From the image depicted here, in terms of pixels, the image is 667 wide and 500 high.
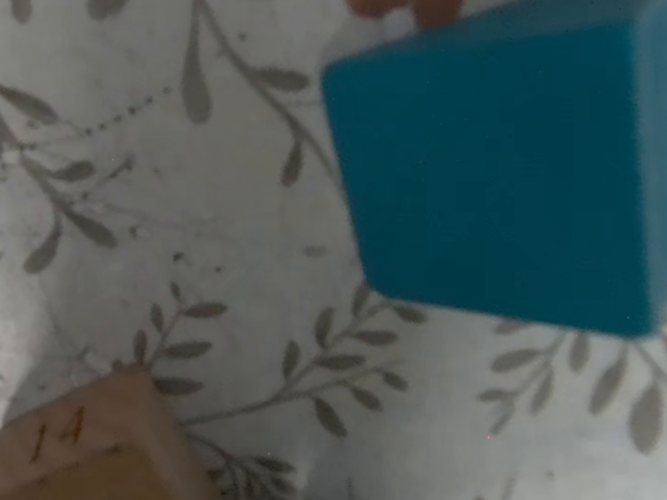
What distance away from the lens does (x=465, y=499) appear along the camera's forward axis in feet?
0.350

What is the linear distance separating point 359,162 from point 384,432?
0.134 feet

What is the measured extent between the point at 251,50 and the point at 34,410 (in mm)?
57

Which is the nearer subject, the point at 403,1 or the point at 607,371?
the point at 403,1

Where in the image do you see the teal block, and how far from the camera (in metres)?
[522, 139], 0.066 metres

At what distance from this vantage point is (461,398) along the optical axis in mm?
98

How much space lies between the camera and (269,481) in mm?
98

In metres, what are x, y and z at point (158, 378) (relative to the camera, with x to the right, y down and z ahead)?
(-0.026, 0.017, 0.087)

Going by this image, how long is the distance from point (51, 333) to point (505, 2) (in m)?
0.069

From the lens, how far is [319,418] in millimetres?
95

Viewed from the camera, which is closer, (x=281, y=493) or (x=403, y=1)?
(x=403, y=1)

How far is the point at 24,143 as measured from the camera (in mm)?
69

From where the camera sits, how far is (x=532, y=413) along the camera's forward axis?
0.334 ft

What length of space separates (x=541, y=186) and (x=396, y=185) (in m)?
0.015

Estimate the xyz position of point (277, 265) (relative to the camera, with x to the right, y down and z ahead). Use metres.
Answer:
(-0.008, 0.002, 0.084)

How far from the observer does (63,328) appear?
80 millimetres

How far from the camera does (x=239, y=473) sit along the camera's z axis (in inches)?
3.80
